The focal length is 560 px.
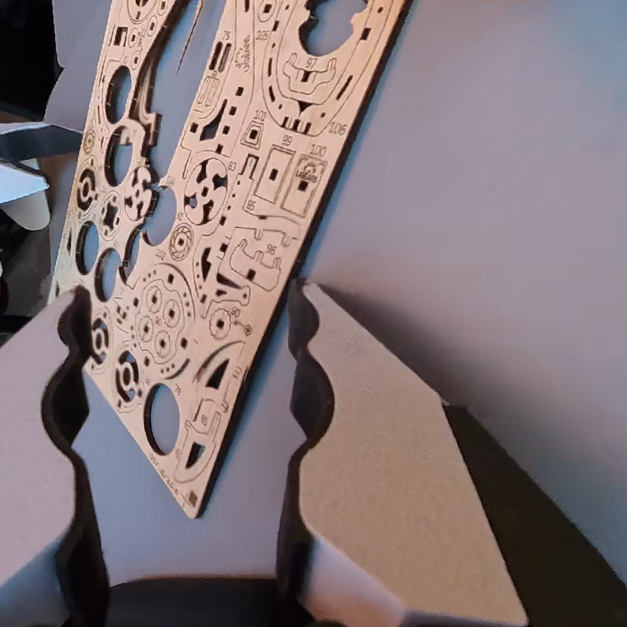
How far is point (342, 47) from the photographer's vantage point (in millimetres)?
154

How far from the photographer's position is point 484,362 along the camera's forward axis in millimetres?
124

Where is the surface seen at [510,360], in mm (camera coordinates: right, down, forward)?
(36, 10, 120)

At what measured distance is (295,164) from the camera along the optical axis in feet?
0.525

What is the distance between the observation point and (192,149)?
19.0 centimetres

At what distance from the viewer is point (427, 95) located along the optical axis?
140mm

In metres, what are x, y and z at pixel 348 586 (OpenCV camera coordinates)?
(0.003, 0.033, 0.068)

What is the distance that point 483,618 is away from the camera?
0.218 ft

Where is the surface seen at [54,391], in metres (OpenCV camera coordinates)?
(-0.046, 0.014, 0.089)

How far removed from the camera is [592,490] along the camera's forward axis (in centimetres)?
10.8

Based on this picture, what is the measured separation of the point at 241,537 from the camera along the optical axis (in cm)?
16.5

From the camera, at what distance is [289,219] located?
15.9 cm
